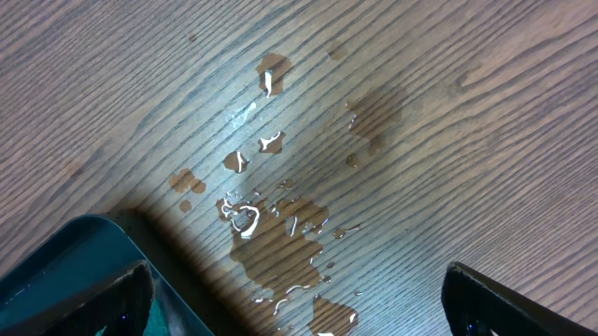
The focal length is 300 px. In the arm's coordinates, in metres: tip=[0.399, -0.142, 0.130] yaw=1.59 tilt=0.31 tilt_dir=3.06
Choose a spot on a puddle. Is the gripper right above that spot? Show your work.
Puddle: at (181, 181)
Spot straight below the gripper: (291, 192)
Error right in the image ≈ -0.083 m
Error up in the image ≈ 0.009 m
Image right, in the arm's axes = (cos(yaw), sin(yaw)) = (cos(1.59), sin(1.59)) = (-0.019, 1.000)
Image up, in the arm's axes = (-sin(yaw), cos(yaw)) = (-1.000, -0.019)
Move = error right × image right + error up × image up = -0.083 × (-0.019, 1.000) + 0.009 × (-1.000, -0.019) = (-0.007, -0.083) m
Goal = tip + move = (0.399, -0.142) + (-0.007, -0.083) = (0.392, -0.225) m
Length of the move = √((-0.007)² + (-0.083)²) = 0.083 m
Lined up (within 0.02 m)? 0.083 ≥ 0.02, so no
